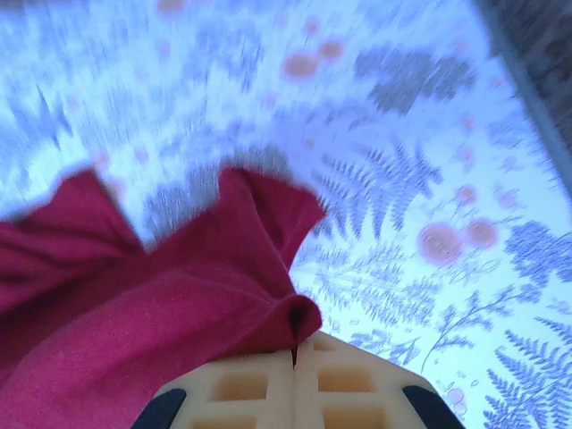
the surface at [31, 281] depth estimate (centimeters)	32
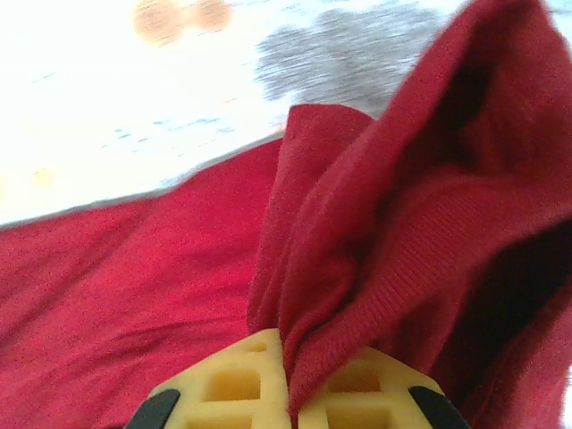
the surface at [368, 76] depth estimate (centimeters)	27
